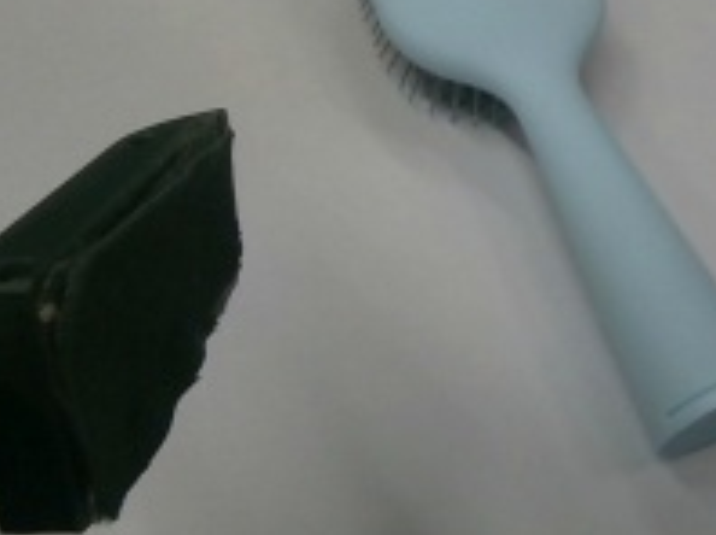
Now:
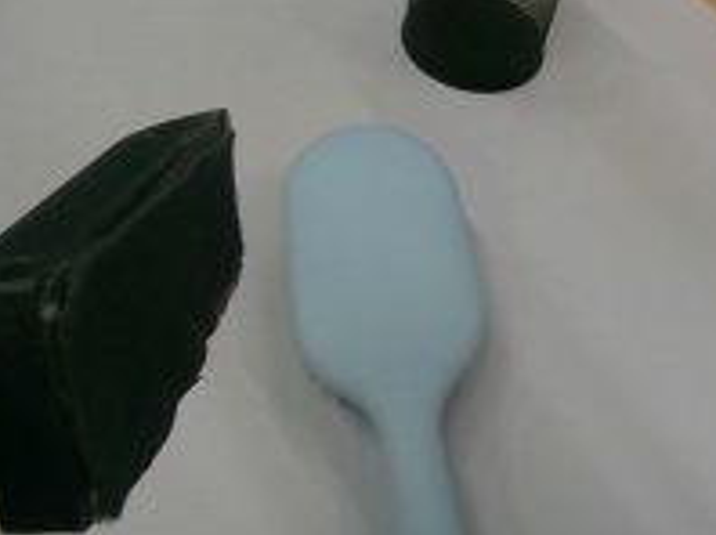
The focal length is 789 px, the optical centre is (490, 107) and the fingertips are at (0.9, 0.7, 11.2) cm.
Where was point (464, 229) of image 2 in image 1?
out of view
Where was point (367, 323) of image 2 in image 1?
out of view
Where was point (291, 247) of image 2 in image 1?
out of view
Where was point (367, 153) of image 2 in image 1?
out of view
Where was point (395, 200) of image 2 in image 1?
out of view
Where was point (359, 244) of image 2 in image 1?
out of view
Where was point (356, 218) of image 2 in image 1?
out of view
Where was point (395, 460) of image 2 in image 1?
[535, 118]
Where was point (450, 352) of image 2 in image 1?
[573, 17]
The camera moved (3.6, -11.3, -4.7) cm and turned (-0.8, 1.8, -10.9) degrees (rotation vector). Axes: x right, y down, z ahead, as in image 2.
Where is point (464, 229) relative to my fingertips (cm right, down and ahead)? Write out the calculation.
Match in image 1: out of view, so can't triangulate
Estimated depth ~ 31.6 cm
Right of the camera = (x - centre x) * depth / focal length = (464 - 490) * 31.6 / 789 = -1.0 cm
Down from the camera = (y - centre y) * depth / focal length = (229 - 107) * 31.6 / 789 = 4.9 cm
Offset = (right, down, depth) - fingertips = (-1.0, 4.9, 31.6) - (0.9, 0.7, 11.2) = (-1.9, 4.2, 20.4) cm
Between the fingers? no
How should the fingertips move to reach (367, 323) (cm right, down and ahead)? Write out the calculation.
Match in image 1: out of view, so can't triangulate
Estimated depth ~ 27.9 cm
Right of the camera = (x - centre x) * depth / focal length = (367 - 490) * 27.9 / 789 = -4.3 cm
Down from the camera = (y - centre y) * depth / focal length = (323 - 107) * 27.9 / 789 = 7.6 cm
Offset = (right, down, depth) - fingertips = (-4.3, 7.6, 27.9) - (0.9, 0.7, 11.2) = (-5.2, 6.9, 16.7) cm
Between the fingers? no
